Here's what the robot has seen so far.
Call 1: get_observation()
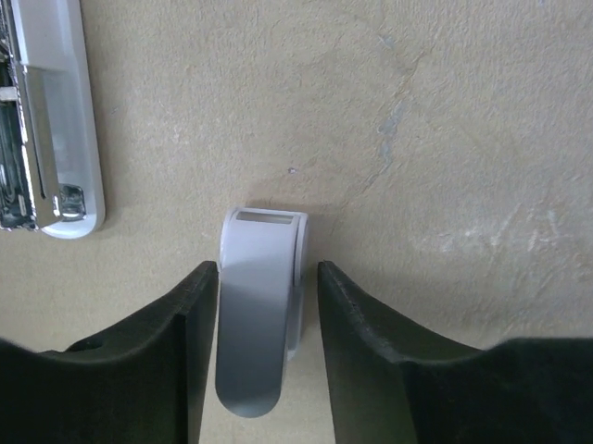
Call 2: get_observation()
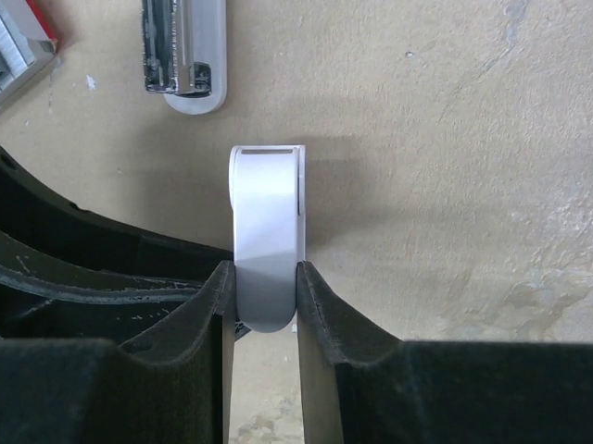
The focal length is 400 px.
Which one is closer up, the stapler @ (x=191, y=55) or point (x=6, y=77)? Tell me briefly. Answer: The stapler @ (x=191, y=55), it seems.
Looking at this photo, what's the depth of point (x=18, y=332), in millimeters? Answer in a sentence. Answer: It's roughly 116 mm from the lens.
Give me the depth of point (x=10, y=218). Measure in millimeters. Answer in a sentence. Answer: I'd estimate 146 mm.
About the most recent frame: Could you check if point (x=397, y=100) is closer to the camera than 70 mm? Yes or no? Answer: No.
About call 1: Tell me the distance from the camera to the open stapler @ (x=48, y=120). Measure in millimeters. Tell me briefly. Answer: Roughly 132 mm.
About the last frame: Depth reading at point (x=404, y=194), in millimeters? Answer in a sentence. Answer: The camera is 173 mm from point (x=404, y=194).
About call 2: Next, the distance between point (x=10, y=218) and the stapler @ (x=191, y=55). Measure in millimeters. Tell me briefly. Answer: About 94 mm.
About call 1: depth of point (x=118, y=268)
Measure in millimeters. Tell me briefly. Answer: Looks like 165 mm.
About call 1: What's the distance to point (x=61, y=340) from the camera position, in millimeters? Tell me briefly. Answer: Estimated at 178 mm.
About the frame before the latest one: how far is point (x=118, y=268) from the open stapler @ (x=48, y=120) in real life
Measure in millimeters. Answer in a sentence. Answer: It comes to 64 mm.
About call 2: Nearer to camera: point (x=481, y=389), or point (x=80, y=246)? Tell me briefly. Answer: Going with point (x=481, y=389).
